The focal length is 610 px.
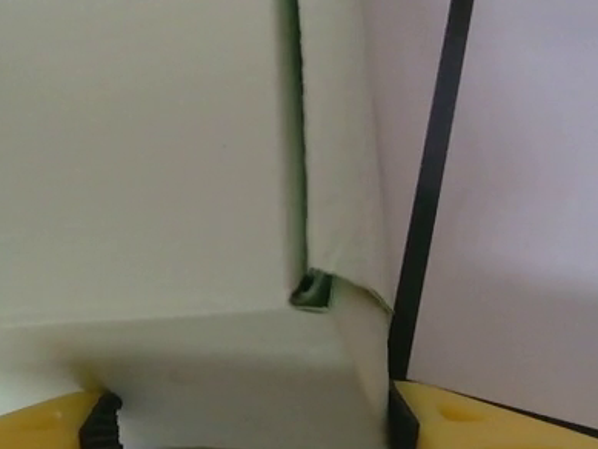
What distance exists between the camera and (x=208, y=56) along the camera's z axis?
7.8 centimetres

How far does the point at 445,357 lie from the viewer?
0.323 feet

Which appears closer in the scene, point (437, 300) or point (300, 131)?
point (300, 131)

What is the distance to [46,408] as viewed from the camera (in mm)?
79

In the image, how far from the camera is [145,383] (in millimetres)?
89

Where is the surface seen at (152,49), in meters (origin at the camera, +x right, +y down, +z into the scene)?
(-0.020, -0.024, 0.081)

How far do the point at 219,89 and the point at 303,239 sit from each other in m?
0.022

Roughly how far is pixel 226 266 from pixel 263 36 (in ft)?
0.097

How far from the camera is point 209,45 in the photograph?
79 mm

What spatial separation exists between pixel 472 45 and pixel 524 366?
54mm

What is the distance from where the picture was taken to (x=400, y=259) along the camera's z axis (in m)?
0.103

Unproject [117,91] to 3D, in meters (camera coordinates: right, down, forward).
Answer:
(-0.025, -0.019, 0.082)

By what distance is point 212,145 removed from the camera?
0.077 metres

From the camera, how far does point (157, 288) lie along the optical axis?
0.248 ft

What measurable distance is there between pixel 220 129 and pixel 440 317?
4.8 cm

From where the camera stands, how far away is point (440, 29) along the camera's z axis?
109 millimetres

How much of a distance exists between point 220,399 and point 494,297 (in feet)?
0.147

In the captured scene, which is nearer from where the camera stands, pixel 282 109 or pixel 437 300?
pixel 282 109

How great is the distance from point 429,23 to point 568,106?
0.027 m

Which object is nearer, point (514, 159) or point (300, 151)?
point (300, 151)

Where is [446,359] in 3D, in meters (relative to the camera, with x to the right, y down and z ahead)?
(0.023, 0.021, 0.098)
